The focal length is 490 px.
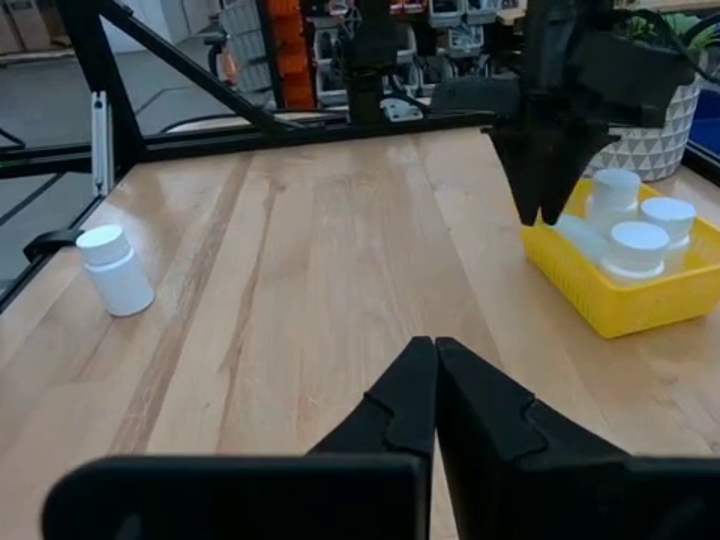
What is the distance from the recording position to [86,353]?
38.7 centimetres

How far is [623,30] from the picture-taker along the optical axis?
0.290m

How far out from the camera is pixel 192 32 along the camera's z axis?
4.886 metres

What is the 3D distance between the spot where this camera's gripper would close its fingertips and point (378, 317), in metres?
0.276

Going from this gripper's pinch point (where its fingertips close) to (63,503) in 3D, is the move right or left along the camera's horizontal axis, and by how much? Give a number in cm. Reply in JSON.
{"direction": "left", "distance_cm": 3.8}

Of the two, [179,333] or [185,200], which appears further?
[185,200]

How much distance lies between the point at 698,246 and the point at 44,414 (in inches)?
18.78

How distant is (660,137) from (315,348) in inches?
16.69

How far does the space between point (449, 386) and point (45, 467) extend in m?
0.316

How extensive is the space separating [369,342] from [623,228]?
0.650 feet

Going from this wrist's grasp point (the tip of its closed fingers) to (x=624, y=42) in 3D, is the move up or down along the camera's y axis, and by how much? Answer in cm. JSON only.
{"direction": "up", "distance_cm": 15.3}

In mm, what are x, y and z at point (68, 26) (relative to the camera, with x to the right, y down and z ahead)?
(-374, -313, 636)

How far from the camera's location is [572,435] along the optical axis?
6.1cm

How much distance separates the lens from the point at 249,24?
8.234ft

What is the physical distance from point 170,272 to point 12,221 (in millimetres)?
2757

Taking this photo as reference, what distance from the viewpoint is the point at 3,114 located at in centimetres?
353.0

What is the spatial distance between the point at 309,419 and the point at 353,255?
192 millimetres

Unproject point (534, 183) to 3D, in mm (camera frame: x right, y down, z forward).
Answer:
(126, -62, 343)

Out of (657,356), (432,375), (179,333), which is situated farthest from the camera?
(179,333)

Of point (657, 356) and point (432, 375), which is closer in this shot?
point (432, 375)

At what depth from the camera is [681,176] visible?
1.723 feet

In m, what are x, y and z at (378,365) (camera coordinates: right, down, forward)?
(0.014, 0.067, 0.341)

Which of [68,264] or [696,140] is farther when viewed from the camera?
[696,140]

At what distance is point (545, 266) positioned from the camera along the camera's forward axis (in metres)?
0.395

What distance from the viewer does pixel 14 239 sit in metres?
2.484

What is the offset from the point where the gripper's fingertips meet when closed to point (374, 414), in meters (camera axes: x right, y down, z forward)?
(-0.014, 0.001, -0.040)

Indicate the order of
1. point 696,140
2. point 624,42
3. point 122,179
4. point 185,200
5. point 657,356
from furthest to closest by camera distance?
point 696,140, point 122,179, point 185,200, point 657,356, point 624,42
